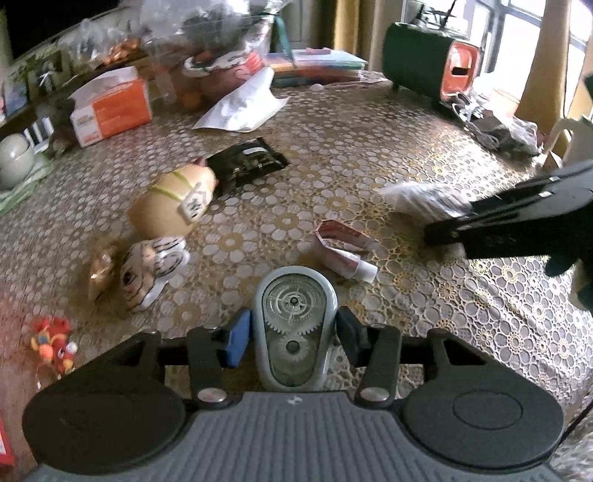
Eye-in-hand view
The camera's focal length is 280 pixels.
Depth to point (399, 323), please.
167 millimeters

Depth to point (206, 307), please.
175 millimeters

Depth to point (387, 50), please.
409 millimeters

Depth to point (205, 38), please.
306 millimeters

